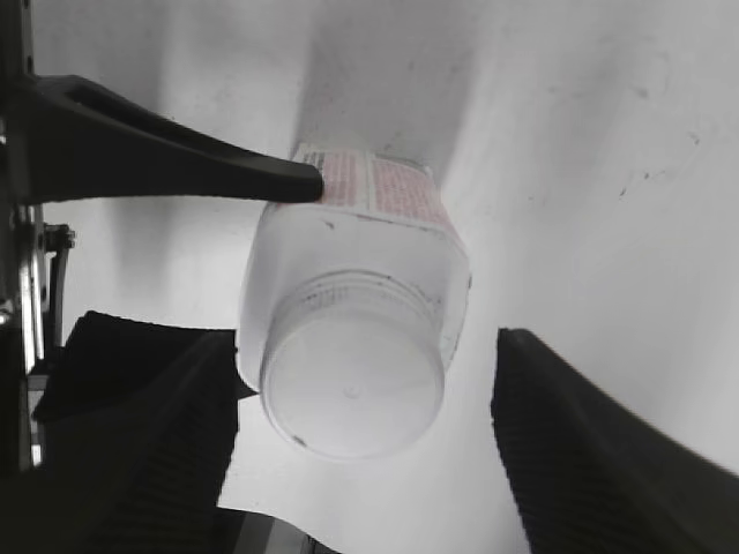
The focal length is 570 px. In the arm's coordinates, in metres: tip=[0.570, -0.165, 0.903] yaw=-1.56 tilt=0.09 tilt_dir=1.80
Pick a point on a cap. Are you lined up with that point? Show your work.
Cap: pixel (353, 391)
Where the gripper would land: (366, 375)
Error right in the image ≈ -0.002 m
Error up in the image ≈ -0.001 m
Image right, in the arm's axes = (cos(yaw), sin(yaw)) = (cos(-1.56), sin(-1.56)) = (0.011, -1.000)
Image up, in the arm's axes = (-sin(yaw), cos(yaw)) = (1.000, 0.011)
Move = error right × image right + error up × image up = -0.002 × (0.011, -1.000) + (-0.001) × (1.000, 0.011) = (-0.001, 0.002) m
Goal = tip + move = (0.570, -0.165) + (-0.001, 0.002) = (0.569, -0.163) m
Length of the move = √((-0.001)² + 0.002²) = 0.002 m
Lined up (within 0.02 m)? 0.002 < 0.02, so yes
